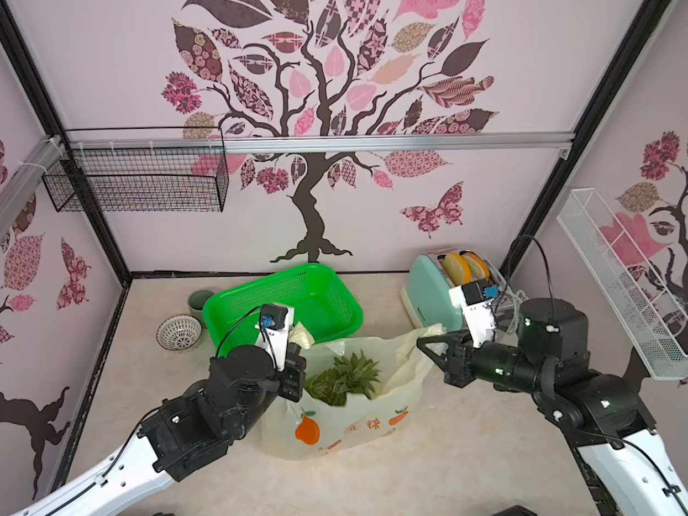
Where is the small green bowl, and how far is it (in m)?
(197, 300), 1.080 m
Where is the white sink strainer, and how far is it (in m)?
(177, 332), 1.068 m
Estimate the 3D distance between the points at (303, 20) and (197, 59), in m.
0.23
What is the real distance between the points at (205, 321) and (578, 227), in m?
0.92
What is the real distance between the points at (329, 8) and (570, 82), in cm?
55.1
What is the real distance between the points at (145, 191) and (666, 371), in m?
1.12
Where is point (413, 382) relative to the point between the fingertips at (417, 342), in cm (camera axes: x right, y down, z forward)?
-0.1, 6.9, 2.1
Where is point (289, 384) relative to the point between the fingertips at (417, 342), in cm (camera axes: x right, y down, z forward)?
-20.7, 5.6, -7.1
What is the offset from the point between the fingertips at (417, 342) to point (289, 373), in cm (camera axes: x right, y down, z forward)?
-20.7, 3.7, -8.4
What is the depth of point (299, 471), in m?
0.86
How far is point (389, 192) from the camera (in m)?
1.08
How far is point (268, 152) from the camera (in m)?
0.98
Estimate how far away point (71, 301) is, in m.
1.00
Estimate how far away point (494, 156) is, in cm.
98.9
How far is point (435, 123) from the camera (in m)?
0.93
